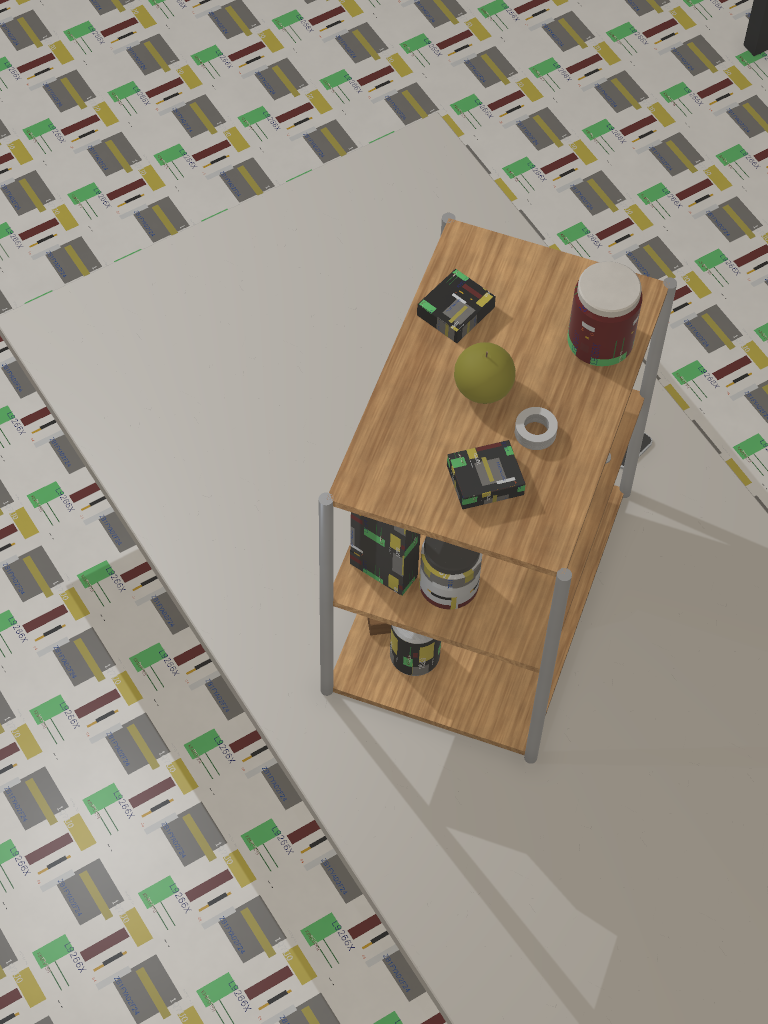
Determine the distance from the spot at column 564, row 511 to the jar at pixel column 448, row 574. Report lengths in feet.
It's about 0.7 feet.
Which of these two is further from the camera: the jar at pixel column 448, row 574, the spot at column 302, row 114?
Probably the spot at column 302, row 114.
Is it the case that the box at pixel column 456, row 305 lies farther from the camera than the spot at column 248, row 775?
No.
The spot at column 167, row 999 — depth? Report lengths in feet.
12.1 feet or so.
Is the spot at column 509, row 548 nearer the camera than the spot at column 402, row 664 is?
Yes.
Say the depth of the spot at column 452, row 695. Report lengths in feet.
Its depth is about 10.5 feet.
